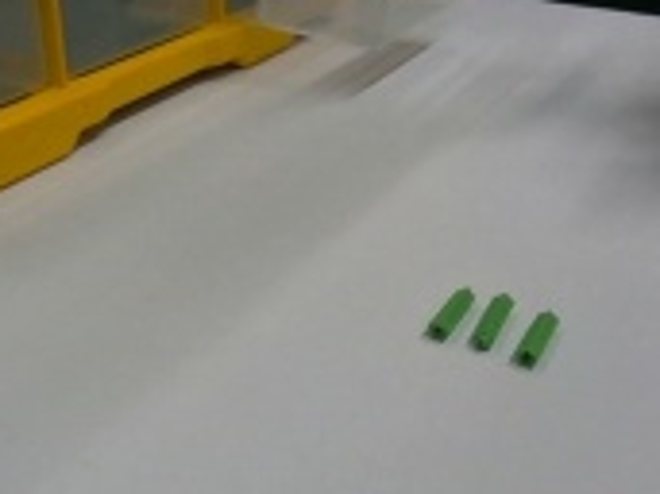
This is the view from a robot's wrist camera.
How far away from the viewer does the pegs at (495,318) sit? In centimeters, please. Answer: 26.2 cm
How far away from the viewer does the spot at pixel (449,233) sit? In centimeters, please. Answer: 31.5 cm
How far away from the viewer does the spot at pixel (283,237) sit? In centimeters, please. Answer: 30.7 cm
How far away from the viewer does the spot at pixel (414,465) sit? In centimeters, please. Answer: 20.8 cm
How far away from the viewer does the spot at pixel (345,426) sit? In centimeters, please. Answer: 21.9 cm
